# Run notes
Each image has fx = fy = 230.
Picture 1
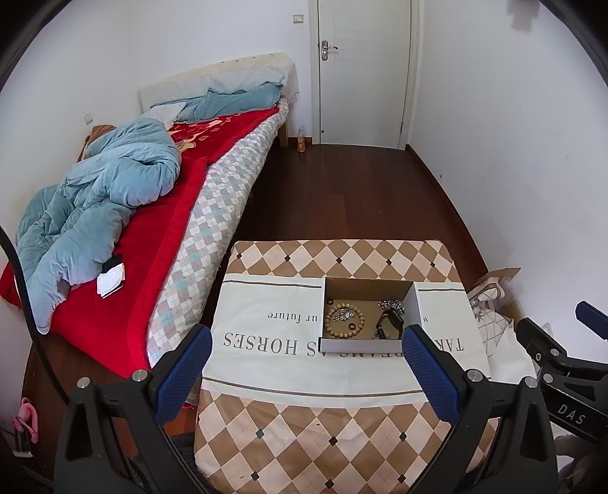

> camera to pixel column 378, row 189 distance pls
I'd say 1539 millimeters.
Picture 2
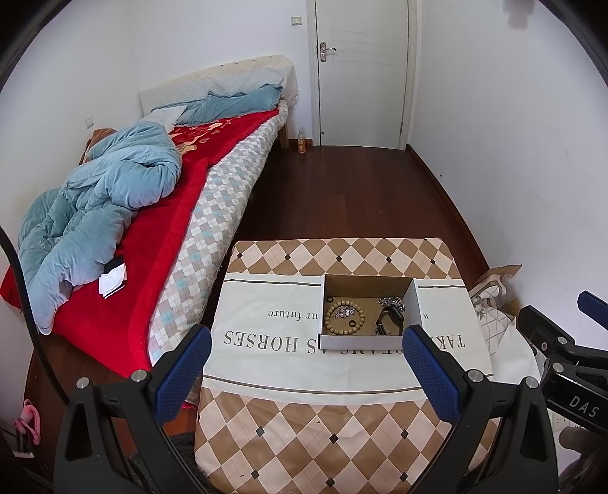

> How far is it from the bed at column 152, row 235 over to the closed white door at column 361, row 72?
Estimated: 2031 millimeters.
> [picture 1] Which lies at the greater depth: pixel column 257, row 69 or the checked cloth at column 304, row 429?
Pixel column 257, row 69 is further away.
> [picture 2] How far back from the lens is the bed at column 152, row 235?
About 555 millimeters.
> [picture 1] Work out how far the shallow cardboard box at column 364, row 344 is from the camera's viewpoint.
354 millimeters from the camera.
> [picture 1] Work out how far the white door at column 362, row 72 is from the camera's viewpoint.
It's roughly 1494 millimeters from the lens.
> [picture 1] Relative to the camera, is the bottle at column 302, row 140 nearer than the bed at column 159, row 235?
No.
